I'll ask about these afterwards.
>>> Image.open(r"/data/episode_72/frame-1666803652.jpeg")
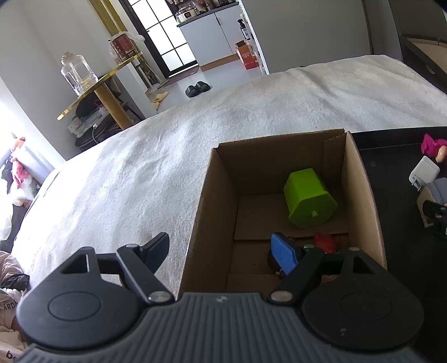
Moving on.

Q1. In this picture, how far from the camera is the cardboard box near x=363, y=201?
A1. 5.8 inches

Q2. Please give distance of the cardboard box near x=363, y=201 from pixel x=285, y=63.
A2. 60.2 inches

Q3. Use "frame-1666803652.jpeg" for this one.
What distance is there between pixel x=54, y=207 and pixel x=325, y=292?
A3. 36.2 inches

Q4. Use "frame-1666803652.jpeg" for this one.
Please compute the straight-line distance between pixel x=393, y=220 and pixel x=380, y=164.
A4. 3.6 inches

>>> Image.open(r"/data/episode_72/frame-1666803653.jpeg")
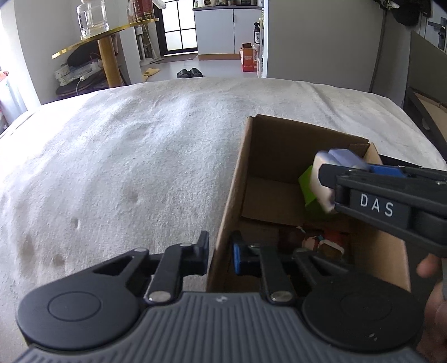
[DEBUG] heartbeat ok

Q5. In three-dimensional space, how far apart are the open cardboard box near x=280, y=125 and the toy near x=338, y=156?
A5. 3.3 inches

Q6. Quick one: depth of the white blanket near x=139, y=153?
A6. 13.8 inches

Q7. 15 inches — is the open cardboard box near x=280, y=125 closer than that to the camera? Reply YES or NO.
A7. YES

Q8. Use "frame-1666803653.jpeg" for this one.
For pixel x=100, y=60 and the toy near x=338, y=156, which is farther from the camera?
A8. Pixel x=100, y=60

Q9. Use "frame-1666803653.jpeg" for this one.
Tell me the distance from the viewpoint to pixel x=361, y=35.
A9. 37.6 inches

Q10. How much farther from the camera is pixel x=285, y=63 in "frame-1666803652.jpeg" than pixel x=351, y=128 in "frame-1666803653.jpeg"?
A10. 35.8 inches

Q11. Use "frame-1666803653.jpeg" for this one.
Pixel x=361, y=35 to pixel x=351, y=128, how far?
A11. 53.3 inches

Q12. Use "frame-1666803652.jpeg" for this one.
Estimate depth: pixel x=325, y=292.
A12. 2.2 inches

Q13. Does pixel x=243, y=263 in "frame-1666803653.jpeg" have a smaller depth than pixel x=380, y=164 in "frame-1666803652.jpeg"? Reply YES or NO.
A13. YES

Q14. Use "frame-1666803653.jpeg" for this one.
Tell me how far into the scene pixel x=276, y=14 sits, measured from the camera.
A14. 40.2 inches

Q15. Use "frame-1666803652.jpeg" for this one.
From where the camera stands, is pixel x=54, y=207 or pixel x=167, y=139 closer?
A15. Pixel x=167, y=139

